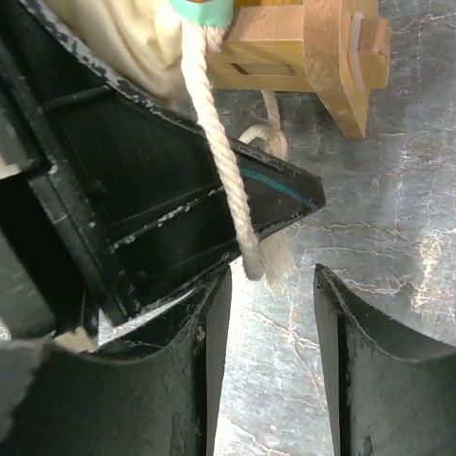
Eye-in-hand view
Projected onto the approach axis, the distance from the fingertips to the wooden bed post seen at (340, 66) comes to 1.4 centimeters.
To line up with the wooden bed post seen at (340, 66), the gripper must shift right.
